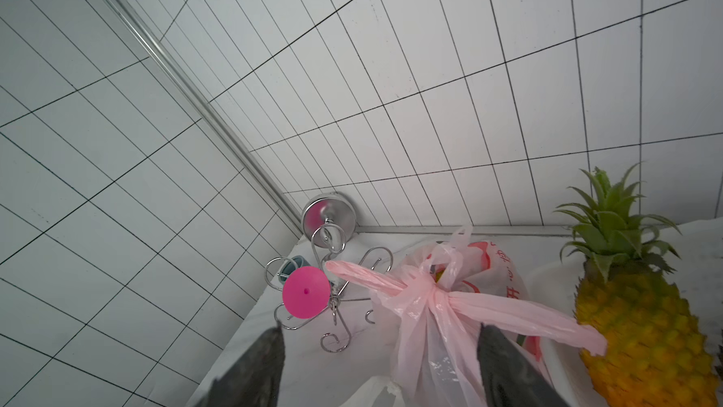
- Which thirds line would the yellow pineapple at x=653, y=377 have to cross the centre of the frame to reach: left or right?
= left
- Does moving the yellow pineapple at x=653, y=377 to the image centre require increasing its x-coordinate?
= no
